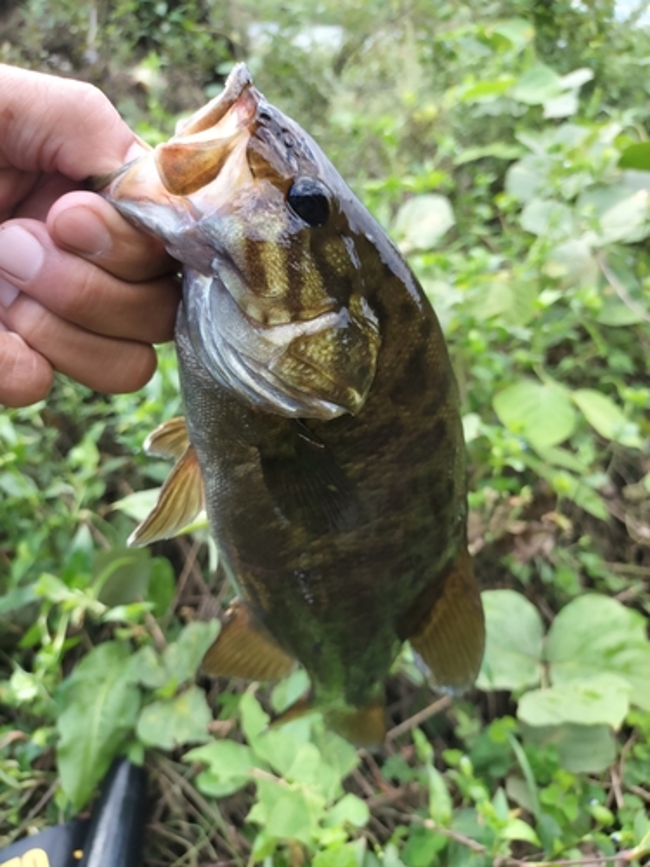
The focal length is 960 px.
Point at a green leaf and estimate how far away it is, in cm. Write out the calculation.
Pixel: (96, 718)
Opposite edges: (73, 803), (117, 642)
Span in the image = sqrt((117 - 73)^2 + (803 - 642)^2) = 167 px
Physical span: about 8.0 cm
Distance = focal length * physical span / span in the image = 960 * 8.0 / 167 = 46.0 cm
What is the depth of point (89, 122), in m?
0.307
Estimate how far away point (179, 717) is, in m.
0.459
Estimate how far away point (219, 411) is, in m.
0.311
